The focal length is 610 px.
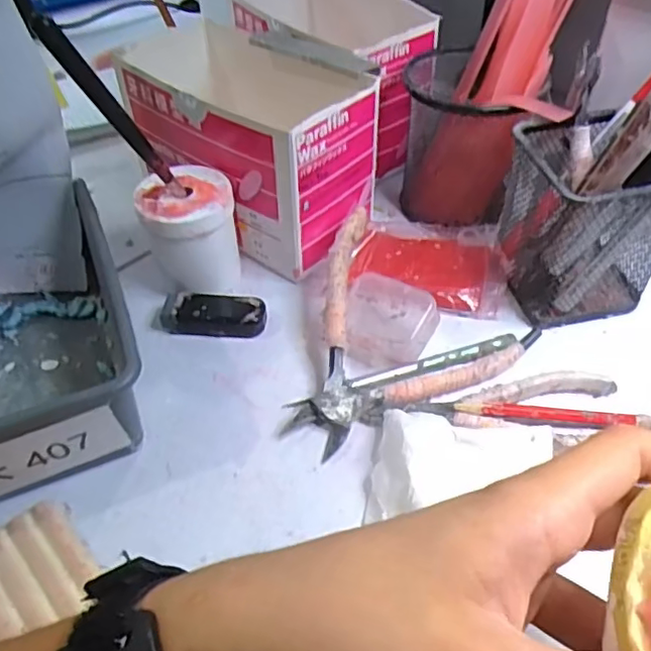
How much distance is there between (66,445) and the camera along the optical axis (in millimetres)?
280

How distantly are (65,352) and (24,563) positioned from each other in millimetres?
125

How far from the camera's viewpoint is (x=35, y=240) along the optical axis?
0.380m

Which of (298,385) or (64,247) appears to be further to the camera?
(64,247)

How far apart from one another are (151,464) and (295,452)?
0.235 feet

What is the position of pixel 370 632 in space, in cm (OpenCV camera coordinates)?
(1.1, 7.5, 14.9)

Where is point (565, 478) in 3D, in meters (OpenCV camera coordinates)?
(0.068, 0.043, 0.171)

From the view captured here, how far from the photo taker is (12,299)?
37.9cm

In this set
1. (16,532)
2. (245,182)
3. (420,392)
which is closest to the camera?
(16,532)

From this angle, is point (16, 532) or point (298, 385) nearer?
point (16, 532)

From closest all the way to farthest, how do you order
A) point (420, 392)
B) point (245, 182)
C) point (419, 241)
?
point (420, 392)
point (245, 182)
point (419, 241)

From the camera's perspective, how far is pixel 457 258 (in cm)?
39.8

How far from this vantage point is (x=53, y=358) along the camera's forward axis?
35.3 centimetres

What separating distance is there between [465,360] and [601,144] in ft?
0.476

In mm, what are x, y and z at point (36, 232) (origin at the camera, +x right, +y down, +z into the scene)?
(-177, -57, 377)

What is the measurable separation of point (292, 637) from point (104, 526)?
0.525ft

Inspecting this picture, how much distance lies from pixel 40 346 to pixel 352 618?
273 millimetres

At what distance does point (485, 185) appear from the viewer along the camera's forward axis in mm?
415

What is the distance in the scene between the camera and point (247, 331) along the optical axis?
1.197 ft

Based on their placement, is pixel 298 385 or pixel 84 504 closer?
pixel 84 504

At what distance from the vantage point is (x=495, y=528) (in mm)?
161

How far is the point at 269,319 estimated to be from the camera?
14.75 inches

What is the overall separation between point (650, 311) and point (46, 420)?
0.342 m
